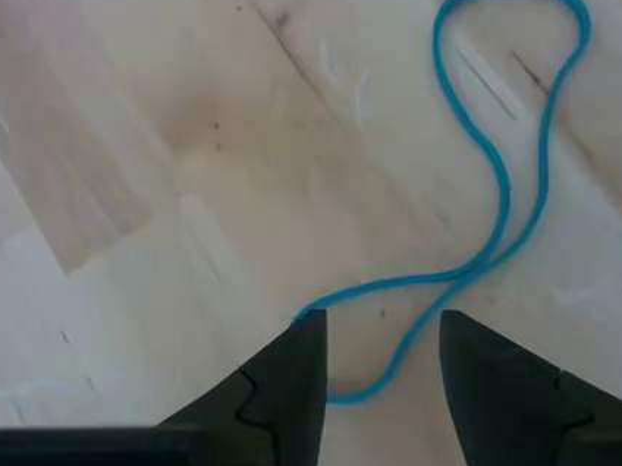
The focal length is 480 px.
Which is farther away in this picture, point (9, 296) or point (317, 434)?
Of point (9, 296) and point (317, 434), the one farther from the camera is point (9, 296).
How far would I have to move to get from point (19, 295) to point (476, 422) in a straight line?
The estimated distance from point (476, 422) to point (19, 295) is 12.4 centimetres.
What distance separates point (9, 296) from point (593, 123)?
Point (9, 296) and point (593, 123) are 16.9 centimetres apart.
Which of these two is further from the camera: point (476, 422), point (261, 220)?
Between point (261, 220) and point (476, 422), the one that lies farther from the camera is point (261, 220).
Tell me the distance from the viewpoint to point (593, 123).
Point (593, 123) is at a depth of 12.7 centimetres.
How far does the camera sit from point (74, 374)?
Point (74, 374) has a depth from the camera of 12.9 centimetres.
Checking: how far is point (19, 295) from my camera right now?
Measured from the camera, point (19, 295) is 13.6 centimetres away.
